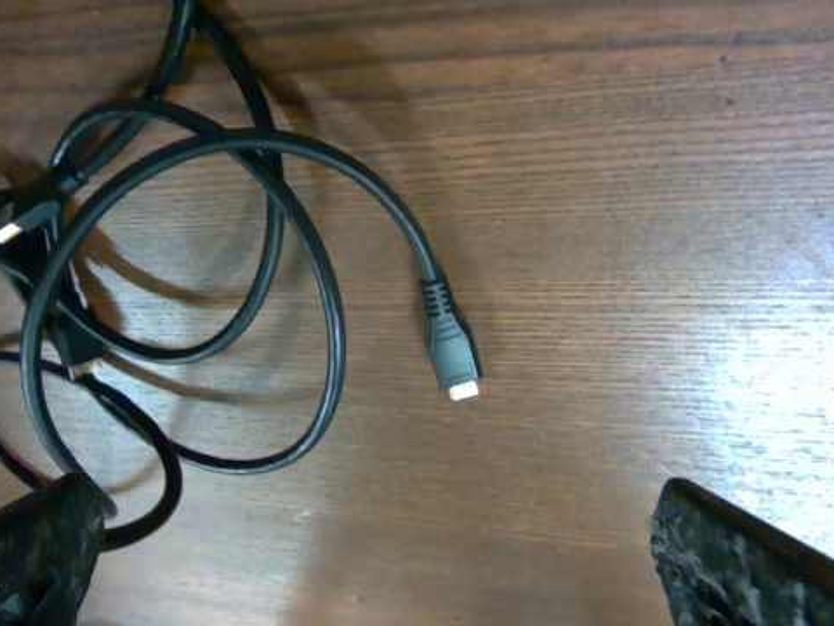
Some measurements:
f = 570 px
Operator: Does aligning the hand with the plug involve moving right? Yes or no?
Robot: Yes
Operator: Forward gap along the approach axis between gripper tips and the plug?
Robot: 3.5 inches
